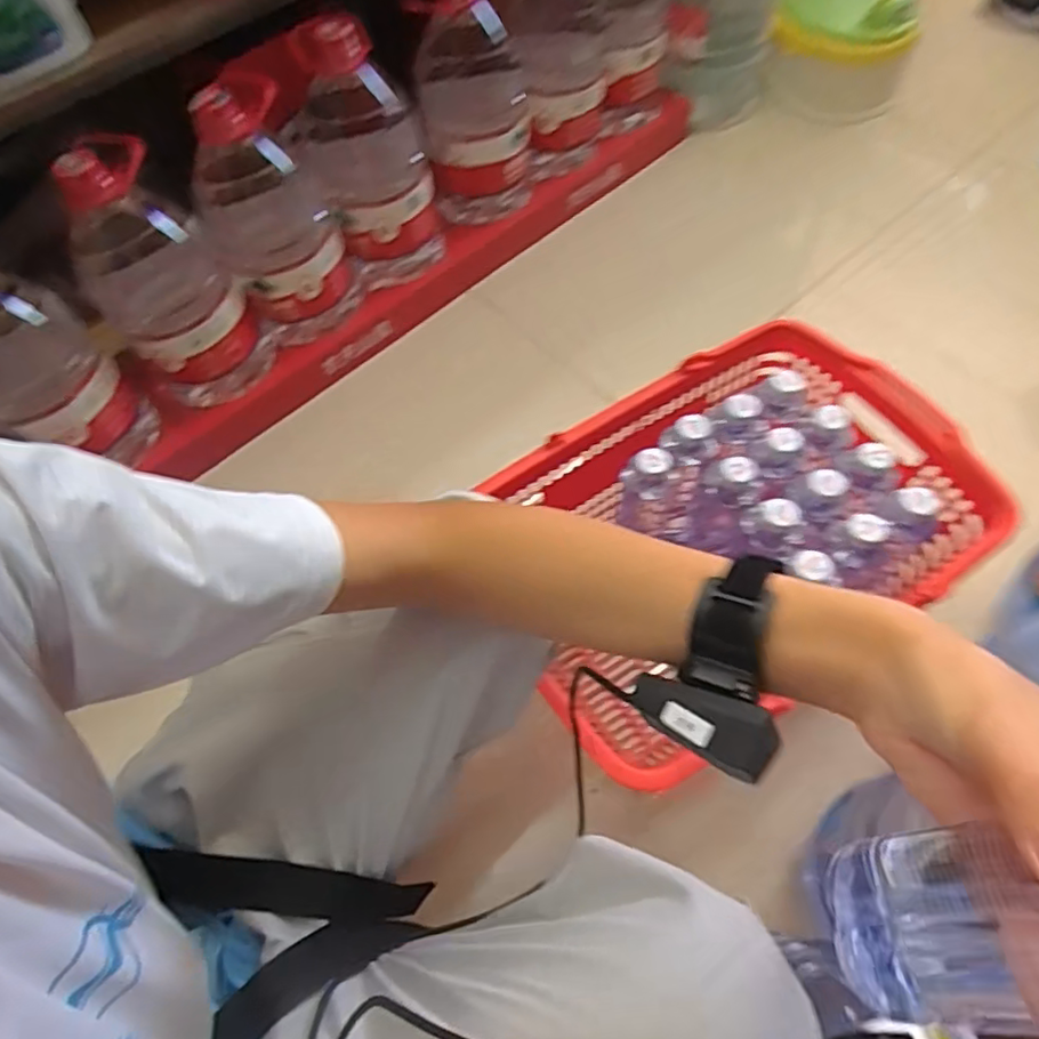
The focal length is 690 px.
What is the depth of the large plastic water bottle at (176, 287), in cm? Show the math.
Edges: (66, 151), (240, 396)
Actual size: about 38.9 cm
Size in the image = sqrt((240 - 66)^2 + (396 - 151)^2) = 301 px
Distance from the camera = focal length * actual size / size in the image = 690 * 38.9 / 301 = 89.2 cm
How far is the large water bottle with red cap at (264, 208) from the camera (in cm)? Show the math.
Edges: (205, 86), (316, 339)
Actual size: about 37.8 cm
Size in the image = sqrt((316 - 205)^2 + (339 - 86)^2) = 276 px
Distance from the camera = focal length * actual size / size in the image = 690 * 37.8 / 276 = 94.5 cm
